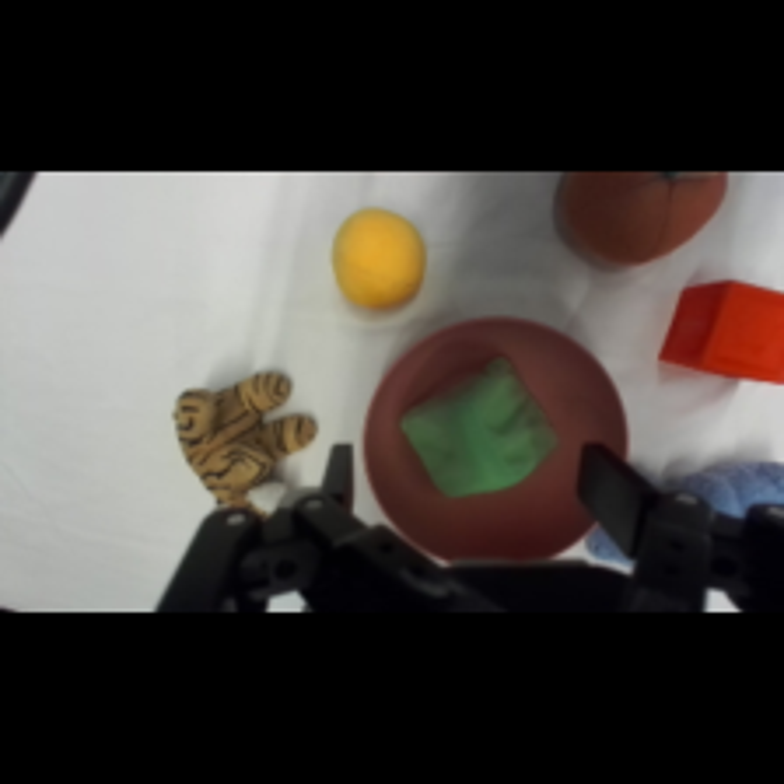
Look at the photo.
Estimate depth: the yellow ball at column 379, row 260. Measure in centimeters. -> Approximately 27.3 cm
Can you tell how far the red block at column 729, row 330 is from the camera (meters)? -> Approximately 0.280 m
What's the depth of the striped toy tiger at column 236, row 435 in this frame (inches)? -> Approximately 12.7 in
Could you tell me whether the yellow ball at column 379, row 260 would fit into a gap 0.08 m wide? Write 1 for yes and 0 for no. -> 1
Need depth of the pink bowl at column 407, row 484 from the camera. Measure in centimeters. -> Approximately 32.6 cm
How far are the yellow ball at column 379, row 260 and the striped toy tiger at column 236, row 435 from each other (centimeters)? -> Approximately 16.9 cm
